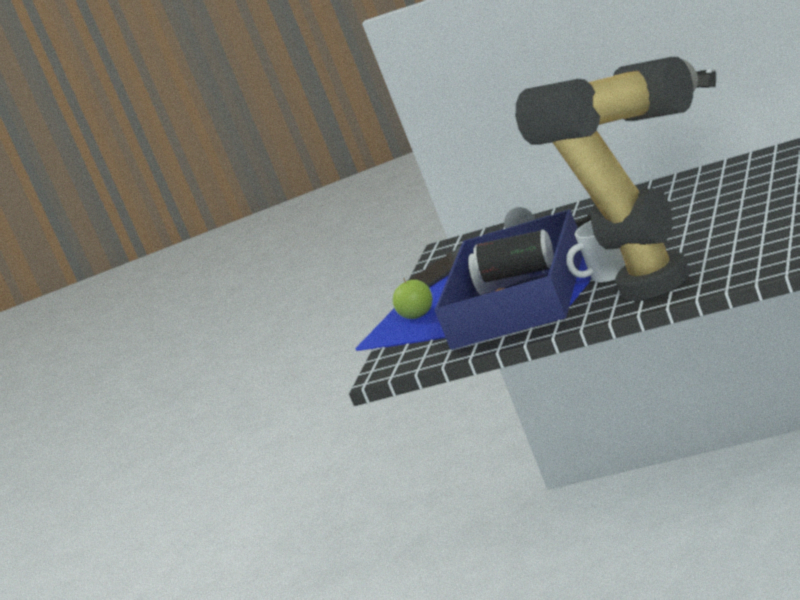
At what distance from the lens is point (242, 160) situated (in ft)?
23.13

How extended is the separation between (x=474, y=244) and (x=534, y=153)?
1.460 ft

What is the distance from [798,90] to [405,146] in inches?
132.08

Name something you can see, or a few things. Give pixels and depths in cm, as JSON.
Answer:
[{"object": "can", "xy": [513, 256], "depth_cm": 337.5}]

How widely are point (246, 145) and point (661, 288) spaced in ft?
13.04

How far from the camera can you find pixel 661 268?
10.576ft

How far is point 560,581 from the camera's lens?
3.88 meters

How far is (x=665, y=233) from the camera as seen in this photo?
3.21m

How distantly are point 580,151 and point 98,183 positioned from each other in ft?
13.66

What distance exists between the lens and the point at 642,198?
317.5cm

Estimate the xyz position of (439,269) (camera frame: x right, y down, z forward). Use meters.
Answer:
(0.071, -0.055, 3.702)

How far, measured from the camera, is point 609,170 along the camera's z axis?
313.3 centimetres

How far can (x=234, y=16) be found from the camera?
689.1 cm

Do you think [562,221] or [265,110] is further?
[265,110]

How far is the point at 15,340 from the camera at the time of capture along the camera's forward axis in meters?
6.78

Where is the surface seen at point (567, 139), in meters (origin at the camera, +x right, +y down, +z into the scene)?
(0.252, -0.242, 3.084)

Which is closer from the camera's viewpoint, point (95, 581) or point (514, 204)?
point (514, 204)

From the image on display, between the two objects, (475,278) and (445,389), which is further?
(445,389)
